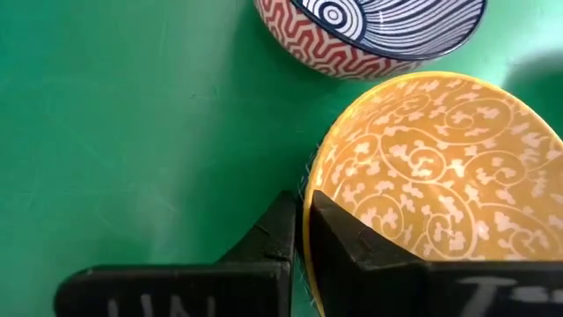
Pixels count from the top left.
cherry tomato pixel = Not visible
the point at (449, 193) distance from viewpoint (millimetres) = 148
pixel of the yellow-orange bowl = (431, 172)
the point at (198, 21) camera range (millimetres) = 153
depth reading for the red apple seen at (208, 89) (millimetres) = Not in frame
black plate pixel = No black plate in view
